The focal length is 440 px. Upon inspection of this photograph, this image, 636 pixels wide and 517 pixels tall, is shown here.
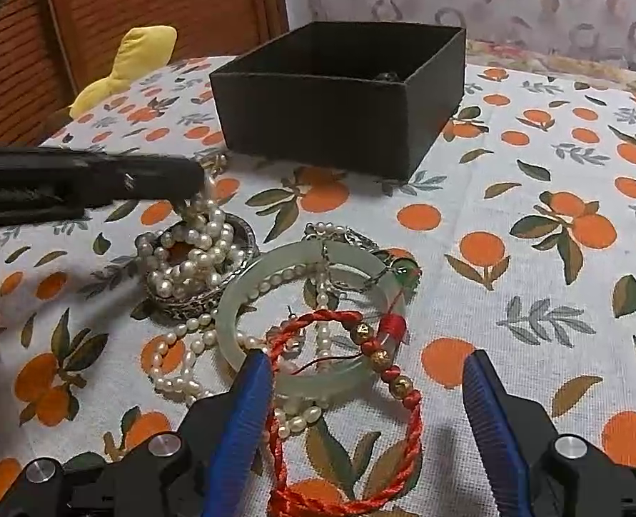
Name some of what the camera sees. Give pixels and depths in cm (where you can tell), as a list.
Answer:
- orange-print cloth (620,270): 16.2 cm
- pale jade bangle (242,299)
- red cord bracelet (349,499)

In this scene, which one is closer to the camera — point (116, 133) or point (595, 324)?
point (595, 324)

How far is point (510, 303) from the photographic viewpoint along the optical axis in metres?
0.163

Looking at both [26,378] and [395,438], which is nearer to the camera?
[395,438]

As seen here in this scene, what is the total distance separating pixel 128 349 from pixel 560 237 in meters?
0.202

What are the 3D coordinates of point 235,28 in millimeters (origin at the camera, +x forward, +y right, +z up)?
(1201, -269, 696)

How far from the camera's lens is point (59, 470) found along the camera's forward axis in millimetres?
67

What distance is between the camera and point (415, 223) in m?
0.207

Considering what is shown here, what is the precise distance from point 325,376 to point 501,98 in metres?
0.266

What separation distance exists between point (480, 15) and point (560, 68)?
0.902 meters

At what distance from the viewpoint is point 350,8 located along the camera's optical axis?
6.693 feet

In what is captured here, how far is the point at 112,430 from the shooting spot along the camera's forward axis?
147 mm

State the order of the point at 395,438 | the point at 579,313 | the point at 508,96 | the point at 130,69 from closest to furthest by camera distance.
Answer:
the point at 395,438 < the point at 579,313 < the point at 508,96 < the point at 130,69

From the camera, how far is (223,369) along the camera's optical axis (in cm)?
16.2

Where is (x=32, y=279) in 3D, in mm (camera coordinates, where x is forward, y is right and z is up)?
(224, -173, -13)

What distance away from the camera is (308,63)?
333 mm

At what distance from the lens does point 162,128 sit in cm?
34.7

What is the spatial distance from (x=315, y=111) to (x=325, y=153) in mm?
27
